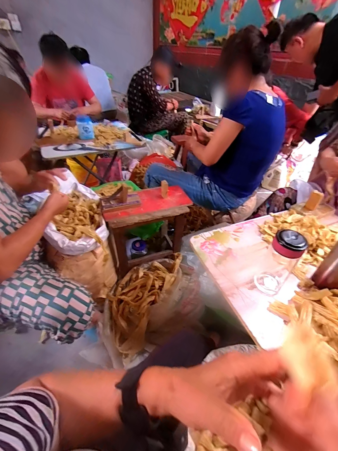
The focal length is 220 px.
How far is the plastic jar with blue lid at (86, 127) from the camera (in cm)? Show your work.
Opposite edges: (83, 115), (87, 140)
Physical span: about 14.6 cm
Span in pixels = sqrt((87 - 83)^2 + (140 - 115)^2) = 25 px
Depth = focal length * physical span / span in pixels = 220 * 14.6 / 25 = 128.5 cm
